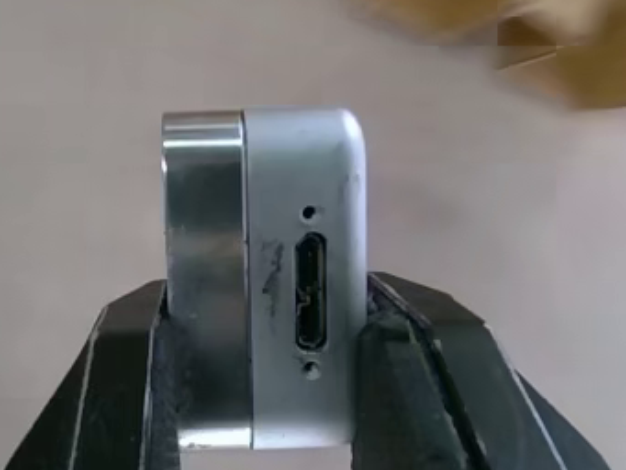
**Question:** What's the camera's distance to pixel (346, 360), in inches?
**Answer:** about 3.5 in

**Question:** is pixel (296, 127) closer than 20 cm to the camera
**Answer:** yep

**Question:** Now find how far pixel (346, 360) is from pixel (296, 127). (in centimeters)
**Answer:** about 2.9 cm

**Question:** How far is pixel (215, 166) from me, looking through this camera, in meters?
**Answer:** about 0.087 m

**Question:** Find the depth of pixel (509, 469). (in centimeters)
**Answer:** about 6.4 cm

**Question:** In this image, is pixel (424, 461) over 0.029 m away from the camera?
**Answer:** yep

